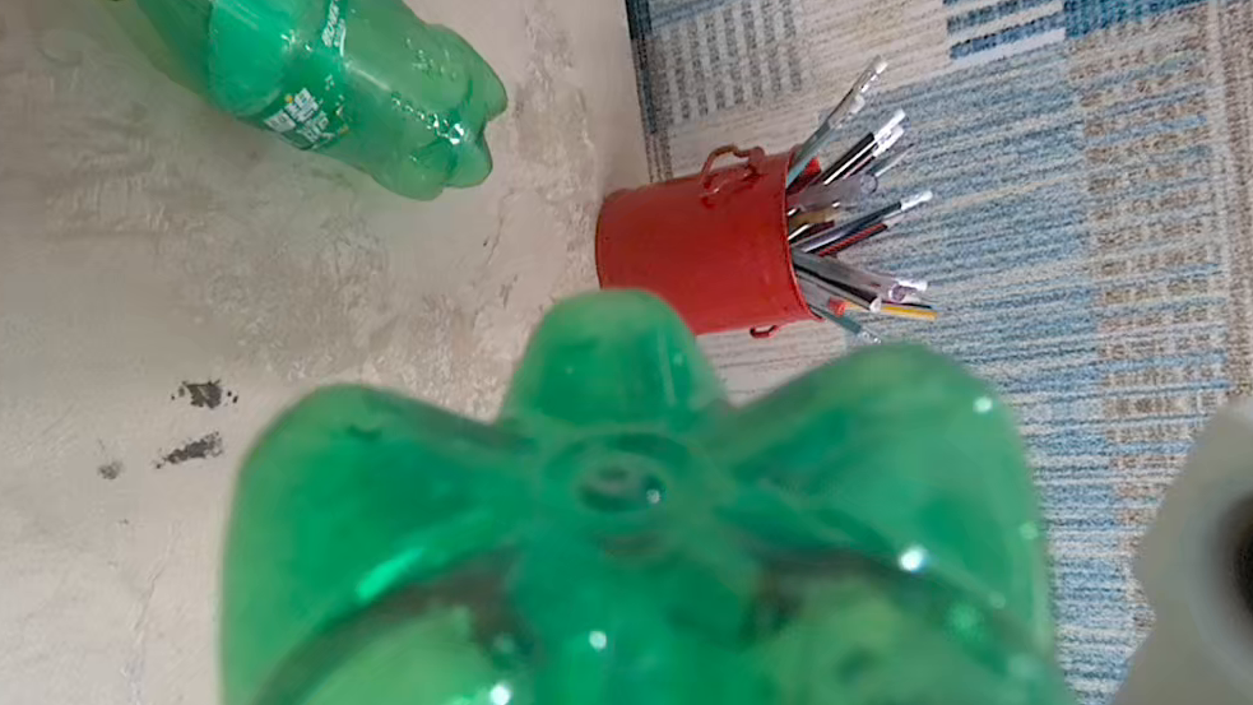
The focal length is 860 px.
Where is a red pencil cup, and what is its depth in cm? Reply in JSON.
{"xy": [696, 232], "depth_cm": 47.0}
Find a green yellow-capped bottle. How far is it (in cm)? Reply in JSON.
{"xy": [288, 31], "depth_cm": 26.0}
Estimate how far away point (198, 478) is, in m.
0.282
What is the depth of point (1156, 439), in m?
0.487
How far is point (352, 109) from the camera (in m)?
0.286
